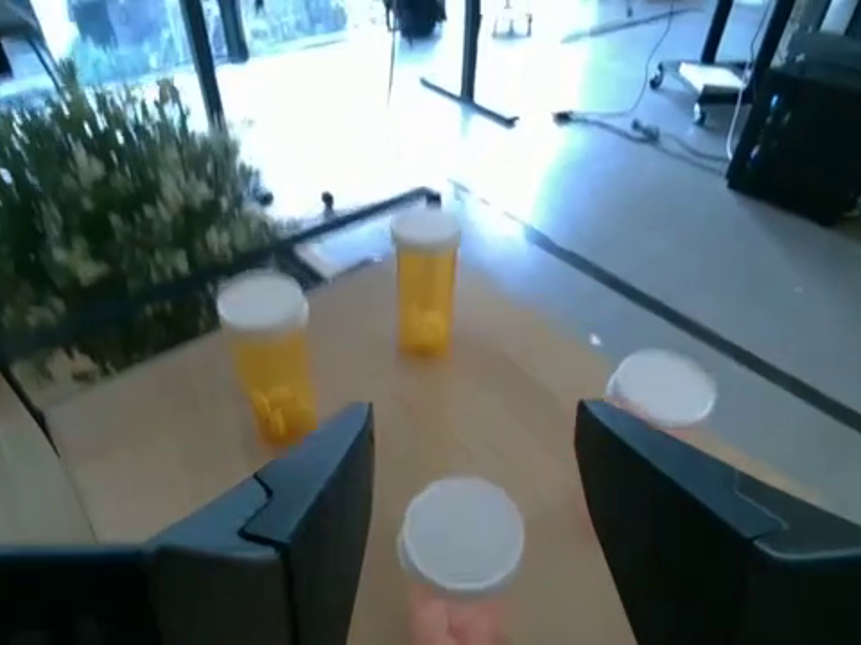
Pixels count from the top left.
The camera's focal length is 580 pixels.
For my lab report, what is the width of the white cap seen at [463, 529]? around 2.6 cm
